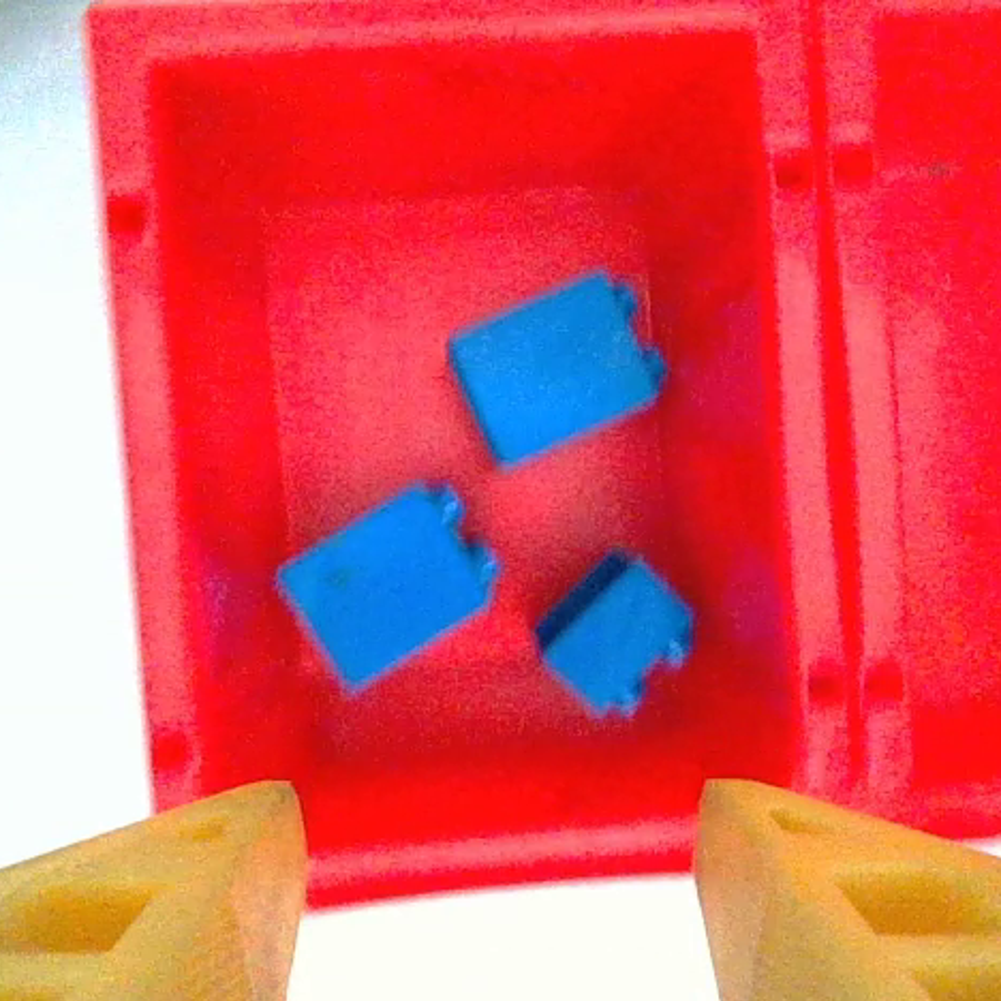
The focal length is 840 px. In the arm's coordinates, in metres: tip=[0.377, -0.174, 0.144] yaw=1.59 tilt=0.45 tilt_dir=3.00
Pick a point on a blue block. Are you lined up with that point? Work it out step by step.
Blue block: at (552, 368)
Spot straight below the gripper: (462, 644)
Error right in the picture ≈ 0.020 m
Error up in the picture ≈ 0.065 m
Picture right, in the arm's axes = (cos(yaw), sin(yaw)) = (cos(1.59), sin(1.59)) = (-0.019, 1.000)
Picture up, in the arm's axes = (-sin(yaw), cos(yaw)) = (-1.000, -0.019)
Move = error right · picture right + error up · picture up = 0.020 · (-0.019, 1.000) + 0.065 · (-1.000, -0.019) = (-0.065, 0.019) m
New position = tip + move = (0.377, -0.174) + (-0.065, 0.019) = (0.312, -0.155) m
Length of the move = √((-0.065)² + 0.019²) = 0.068 m
Lined up (within 0.02 m)? 0.068 ≥ 0.02, so no
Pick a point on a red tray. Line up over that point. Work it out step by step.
Red tray: at (694, 161)
Spot straight below the gripper: (462, 644)
Error right in the picture ≈ 0.047 m
Error up in the picture ≈ 0.105 m
Picture right, in the arm's axes = (cos(yaw), sin(yaw)) = (cos(1.59), sin(1.59)) = (-0.019, 1.000)
Picture up, in the arm's axes = (-sin(yaw), cos(yaw)) = (-1.000, -0.019)
Move = error right · picture right + error up · picture up = 0.047 · (-0.019, 1.000) + 0.105 · (-1.000, -0.019) = (-0.106, 0.045) m
New position = tip + move = (0.377, -0.174) + (-0.106, 0.045) = (0.271, -0.129) m
Length of the move = √((-0.106)² + 0.045²) = 0.115 m
Lined up before the move (within 0.02 m)? 0.115 ≥ 0.02, so no
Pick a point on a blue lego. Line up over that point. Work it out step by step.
Blue lego: at (623, 621)
Spot straight below the gripper: (462, 644)
Error right in the picture ≈ 0.034 m
Error up in the picture ≈ 0.009 m
Picture right, in the arm's axes = (cos(yaw), sin(yaw)) = (cos(1.59), sin(1.59)) = (-0.019, 1.000)
Picture up, in the arm's axes = (-sin(yaw), cos(yaw)) = (-1.000, -0.019)
Move = error right · picture right + error up · picture up = 0.034 · (-0.019, 1.000) + 0.009 · (-1.000, -0.019) = (-0.010, 0.034) m
New position = tip + move = (0.377, -0.174) + (-0.010, 0.034) = (0.367, -0.140) m
Length of the move = √((-0.010)² + 0.034²) = 0.035 m
Lined up before the move (within 0.02 m)? 0.035 ≥ 0.02, so no
